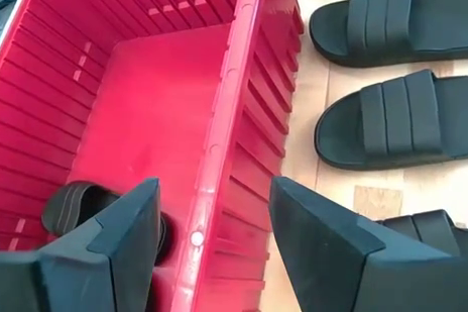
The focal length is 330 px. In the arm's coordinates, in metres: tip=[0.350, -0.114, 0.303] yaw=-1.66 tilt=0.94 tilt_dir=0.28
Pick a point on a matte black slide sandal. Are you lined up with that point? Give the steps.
Matte black slide sandal: pixel (400, 24)
Where the gripper would land if lowered straight down: (325, 275)
Offset right in the picture ≈ 0.138 m
Offset up in the picture ≈ 0.248 m
Picture right, in the arm's axes = (cos(yaw), sin(yaw)) = (cos(-1.66), sin(-1.66)) = (-0.089, -0.996)
Picture up, in the arm's axes = (-sin(yaw), cos(yaw)) = (0.996, -0.089)
Move = offset right × picture right + offset up × picture up = 0.138 × (-0.089, -0.996) + 0.248 × (0.996, -0.089) = (0.235, -0.160) m
Target = tip + move = (0.350, -0.114) + (0.235, -0.160) = (0.585, -0.274) m
Distance to move = √(0.235² + (-0.160)²) = 0.284 m
Lined up (within 0.02 m)? 0.284 ≥ 0.02, so no
